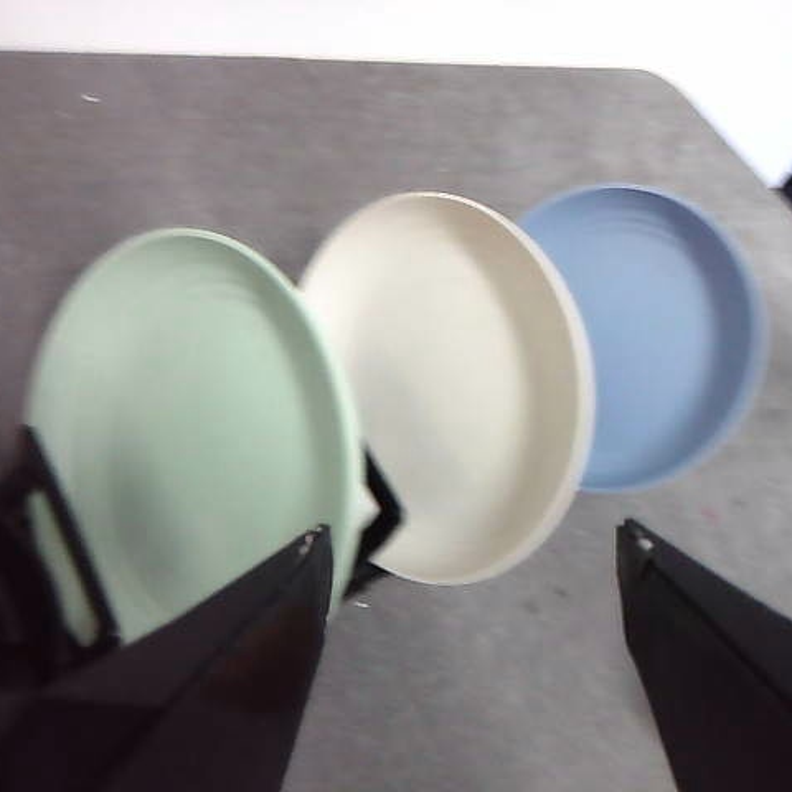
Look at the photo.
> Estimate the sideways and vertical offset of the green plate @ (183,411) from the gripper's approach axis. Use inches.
5.3 left, then 2.3 down
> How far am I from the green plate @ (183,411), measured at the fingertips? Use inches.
10.1
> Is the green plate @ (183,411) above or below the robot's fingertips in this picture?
above
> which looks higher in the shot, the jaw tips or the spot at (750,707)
the jaw tips
